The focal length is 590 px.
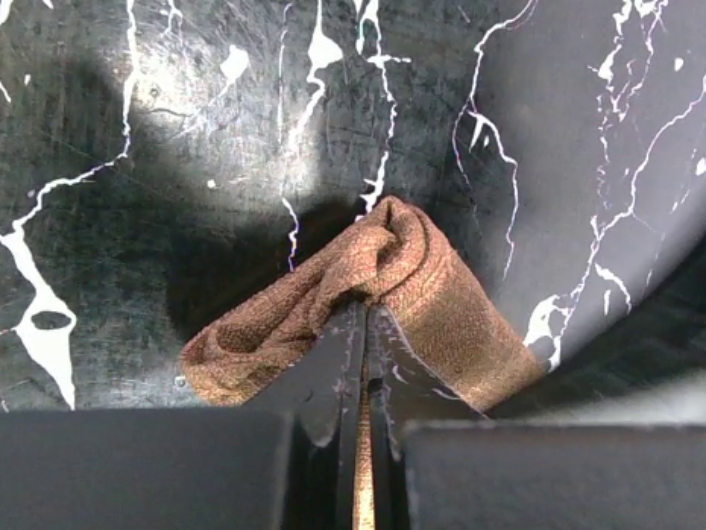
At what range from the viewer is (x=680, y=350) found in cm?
12.0

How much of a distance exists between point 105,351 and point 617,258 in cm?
17.6

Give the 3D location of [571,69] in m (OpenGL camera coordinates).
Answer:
(0.065, 0.058, -0.171)

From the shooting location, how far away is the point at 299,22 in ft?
0.417

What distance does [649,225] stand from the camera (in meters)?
0.220

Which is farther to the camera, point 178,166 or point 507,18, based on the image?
point 507,18

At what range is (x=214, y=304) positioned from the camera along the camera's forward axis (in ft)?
0.468

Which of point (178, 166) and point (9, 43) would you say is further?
point (178, 166)

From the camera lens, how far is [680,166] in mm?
216

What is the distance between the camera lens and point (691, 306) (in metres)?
0.127

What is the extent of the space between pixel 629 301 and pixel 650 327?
10.8 centimetres

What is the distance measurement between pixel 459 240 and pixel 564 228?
45 mm

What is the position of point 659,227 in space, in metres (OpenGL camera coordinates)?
(0.119, 0.015, -0.223)

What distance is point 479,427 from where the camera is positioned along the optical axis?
34 millimetres

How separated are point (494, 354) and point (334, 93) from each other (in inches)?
3.27

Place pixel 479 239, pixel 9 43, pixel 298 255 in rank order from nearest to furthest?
pixel 9 43, pixel 298 255, pixel 479 239

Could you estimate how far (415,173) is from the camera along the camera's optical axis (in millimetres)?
157

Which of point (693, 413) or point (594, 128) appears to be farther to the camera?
point (594, 128)

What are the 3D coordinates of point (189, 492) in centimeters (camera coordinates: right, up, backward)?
(-0.9, -1.2, -3.2)

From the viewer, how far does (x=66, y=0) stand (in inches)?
4.16

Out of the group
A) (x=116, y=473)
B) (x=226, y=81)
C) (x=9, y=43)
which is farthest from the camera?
(x=226, y=81)

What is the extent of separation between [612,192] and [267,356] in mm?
136

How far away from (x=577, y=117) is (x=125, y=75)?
13.2 centimetres
